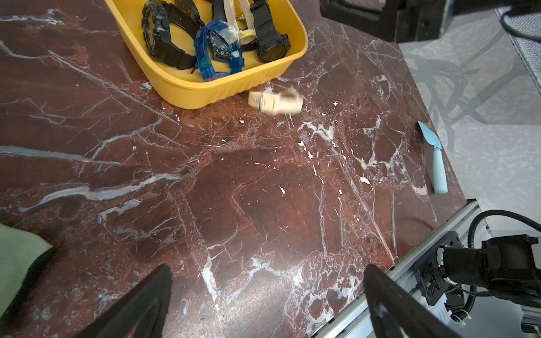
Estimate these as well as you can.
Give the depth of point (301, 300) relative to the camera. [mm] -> 252 mm
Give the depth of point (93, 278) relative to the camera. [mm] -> 171 mm
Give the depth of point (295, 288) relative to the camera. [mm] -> 252 mm
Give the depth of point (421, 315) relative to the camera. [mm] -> 64 mm
